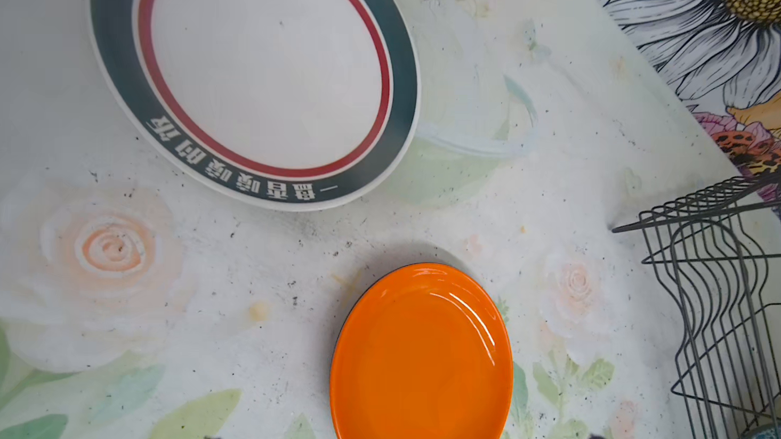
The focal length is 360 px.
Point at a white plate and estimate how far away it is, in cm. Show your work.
Location: (252, 71)
Endpoints: (106, 80), (418, 80)
Apparent span = 418 − 106 = 312 px
Physical span ≈ 17.5 cm
Depth = focal length × physical span / apparent span = 360 × 17.5 / 312 = 20.2 cm
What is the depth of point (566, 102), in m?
0.391
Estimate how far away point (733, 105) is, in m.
0.501
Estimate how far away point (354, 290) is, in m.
0.259
